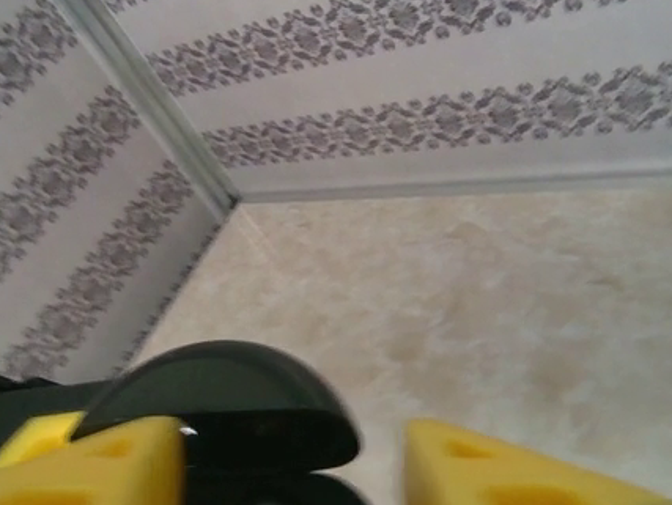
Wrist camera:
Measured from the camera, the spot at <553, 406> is 19 inches away.
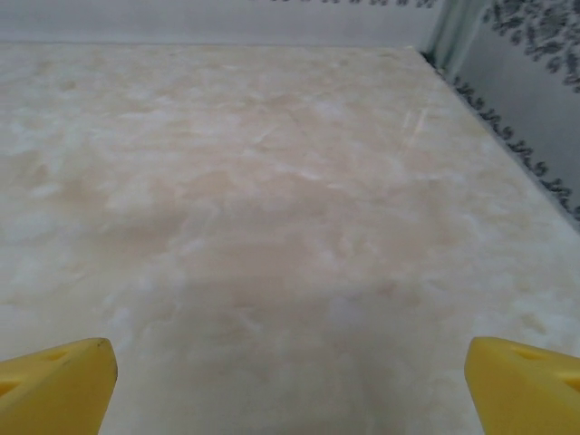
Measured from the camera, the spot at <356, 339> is 7 inches away.
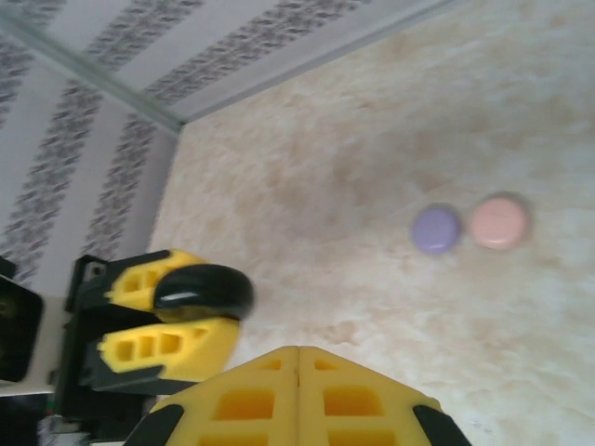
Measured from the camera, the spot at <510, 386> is 12 inches away.
